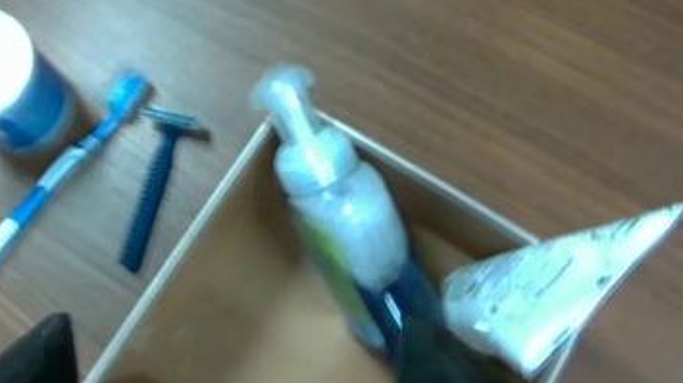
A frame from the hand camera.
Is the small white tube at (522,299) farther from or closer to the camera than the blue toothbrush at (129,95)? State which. closer
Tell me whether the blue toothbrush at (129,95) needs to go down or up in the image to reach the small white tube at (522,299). down
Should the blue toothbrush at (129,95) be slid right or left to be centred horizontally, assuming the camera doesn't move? right
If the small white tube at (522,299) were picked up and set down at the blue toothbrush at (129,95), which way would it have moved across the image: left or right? left
